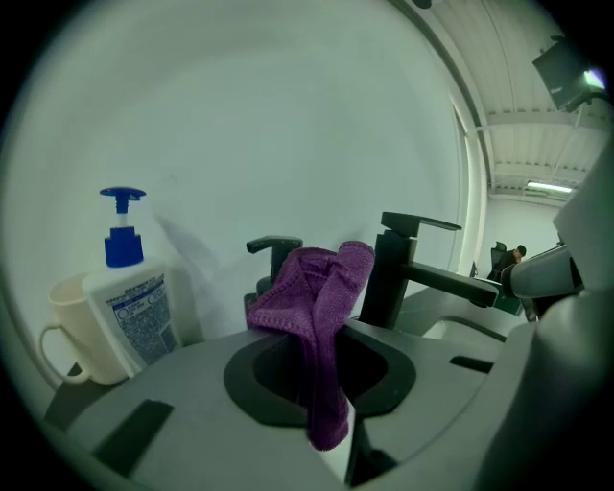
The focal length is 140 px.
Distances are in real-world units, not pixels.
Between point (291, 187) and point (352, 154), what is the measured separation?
10.9cm

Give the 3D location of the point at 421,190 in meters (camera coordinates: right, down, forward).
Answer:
(0.276, -0.138, 0.291)

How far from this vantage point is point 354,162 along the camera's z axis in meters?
0.188

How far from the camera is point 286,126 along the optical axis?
0.138 metres

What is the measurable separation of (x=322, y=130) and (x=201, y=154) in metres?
0.145

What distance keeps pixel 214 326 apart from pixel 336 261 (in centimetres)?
17.0

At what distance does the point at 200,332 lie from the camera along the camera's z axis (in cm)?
13.9

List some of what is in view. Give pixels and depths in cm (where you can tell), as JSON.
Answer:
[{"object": "mug", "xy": [70, 321]}, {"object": "blue-pump bottle", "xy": [130, 297]}, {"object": "tap", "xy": [393, 268], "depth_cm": 16.0}, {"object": "cloth", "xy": [317, 289], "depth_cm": 9.9}, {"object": "black dispenser", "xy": [272, 252]}]

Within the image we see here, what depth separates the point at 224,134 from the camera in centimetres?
11.3

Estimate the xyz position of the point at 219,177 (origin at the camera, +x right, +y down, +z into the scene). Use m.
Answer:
(-0.090, -0.068, 0.123)

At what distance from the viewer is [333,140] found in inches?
6.57

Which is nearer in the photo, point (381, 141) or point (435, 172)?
point (381, 141)

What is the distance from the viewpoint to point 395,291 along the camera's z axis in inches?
6.46

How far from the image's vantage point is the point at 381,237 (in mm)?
169

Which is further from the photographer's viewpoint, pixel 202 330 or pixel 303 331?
pixel 202 330

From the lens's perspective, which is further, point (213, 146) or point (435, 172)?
point (435, 172)

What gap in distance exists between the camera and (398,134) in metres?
0.223

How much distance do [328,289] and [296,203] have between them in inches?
4.35
